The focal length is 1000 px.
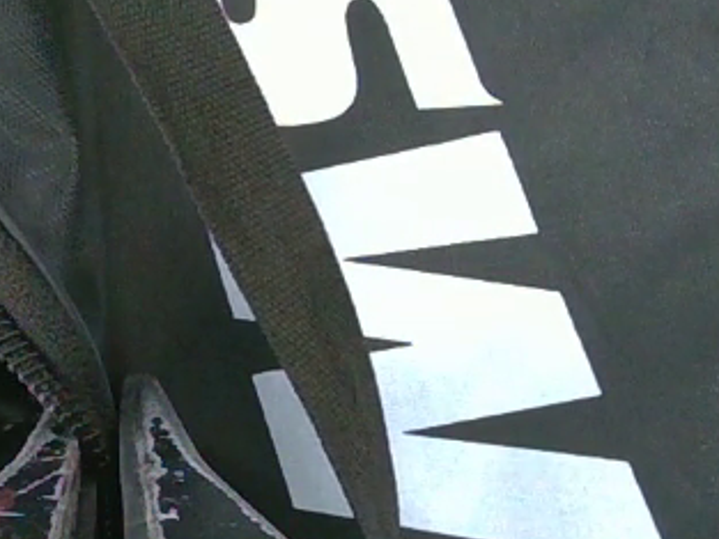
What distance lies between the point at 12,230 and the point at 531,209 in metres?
0.15

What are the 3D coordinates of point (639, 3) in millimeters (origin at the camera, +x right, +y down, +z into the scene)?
(61, -60, 240)

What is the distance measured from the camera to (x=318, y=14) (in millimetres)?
259

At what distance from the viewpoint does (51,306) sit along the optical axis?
4.95 inches

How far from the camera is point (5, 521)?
0.283ft

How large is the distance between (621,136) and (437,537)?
0.10 metres

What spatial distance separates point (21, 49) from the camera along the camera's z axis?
0.462 feet

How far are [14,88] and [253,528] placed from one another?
0.08 meters

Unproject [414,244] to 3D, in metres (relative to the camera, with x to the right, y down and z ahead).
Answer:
(0.012, -0.006, 0.256)

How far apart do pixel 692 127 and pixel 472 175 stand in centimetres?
4.8

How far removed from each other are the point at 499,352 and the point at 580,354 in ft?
0.06

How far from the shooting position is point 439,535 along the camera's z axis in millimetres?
256

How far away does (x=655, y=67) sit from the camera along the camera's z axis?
240 mm

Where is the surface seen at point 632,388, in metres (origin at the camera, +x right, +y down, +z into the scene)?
(0.060, 0.027, 0.245)

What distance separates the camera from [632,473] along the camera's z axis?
0.804 feet

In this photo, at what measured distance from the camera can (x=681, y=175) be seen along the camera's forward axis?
0.24m

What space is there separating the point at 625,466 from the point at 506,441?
26 mm

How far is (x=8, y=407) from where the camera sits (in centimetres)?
15.0
